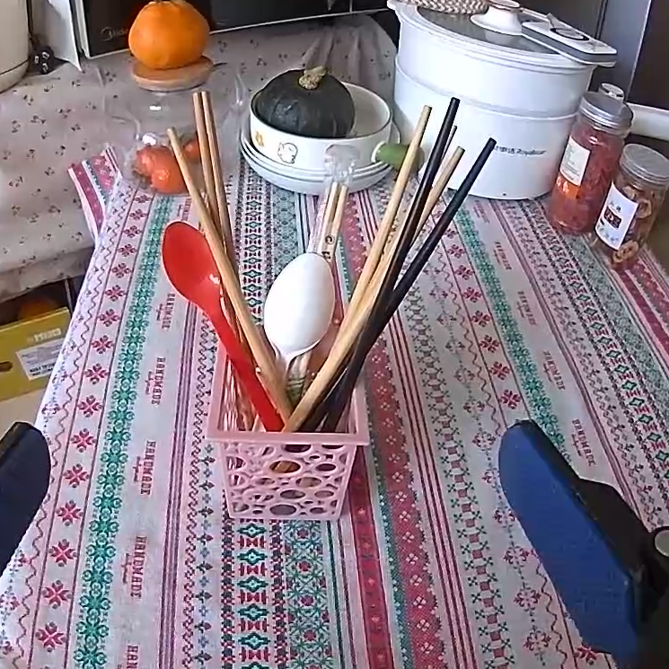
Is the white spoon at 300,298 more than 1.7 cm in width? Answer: yes
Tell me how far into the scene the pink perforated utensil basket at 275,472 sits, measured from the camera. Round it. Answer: roughly 28 cm
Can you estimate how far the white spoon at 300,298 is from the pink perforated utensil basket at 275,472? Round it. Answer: roughly 9 cm
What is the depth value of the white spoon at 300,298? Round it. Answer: roughly 28 cm
